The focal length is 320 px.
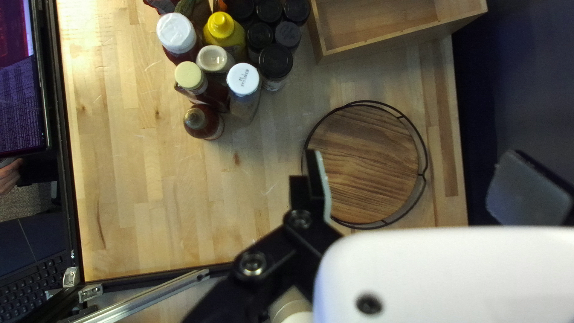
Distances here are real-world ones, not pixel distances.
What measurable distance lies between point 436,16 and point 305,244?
69.5cm

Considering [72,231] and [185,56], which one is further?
[72,231]

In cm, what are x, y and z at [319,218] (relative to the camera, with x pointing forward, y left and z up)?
(10.6, -1.3, -2.1)

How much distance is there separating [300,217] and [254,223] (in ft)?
1.729

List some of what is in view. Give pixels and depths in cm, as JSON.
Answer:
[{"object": "keyboard", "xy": [36, 287], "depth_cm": 75.4}, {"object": "screen", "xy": [18, 90], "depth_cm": 59.2}]

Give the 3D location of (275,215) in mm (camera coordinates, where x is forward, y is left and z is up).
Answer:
(621, 12, -115)

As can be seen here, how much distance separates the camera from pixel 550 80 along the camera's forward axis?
2.032 feet

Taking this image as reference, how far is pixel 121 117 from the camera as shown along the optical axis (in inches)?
23.49

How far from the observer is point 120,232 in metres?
0.597

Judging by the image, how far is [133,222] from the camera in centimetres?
59.9

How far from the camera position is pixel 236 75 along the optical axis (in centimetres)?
40.5

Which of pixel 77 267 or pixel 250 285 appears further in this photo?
pixel 77 267

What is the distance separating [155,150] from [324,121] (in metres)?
0.329

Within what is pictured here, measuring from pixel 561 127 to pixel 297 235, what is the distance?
74.4cm

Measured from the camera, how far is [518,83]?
68.8cm

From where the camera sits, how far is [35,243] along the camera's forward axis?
2.547ft

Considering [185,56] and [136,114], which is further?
[136,114]

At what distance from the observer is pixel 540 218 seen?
12.1cm
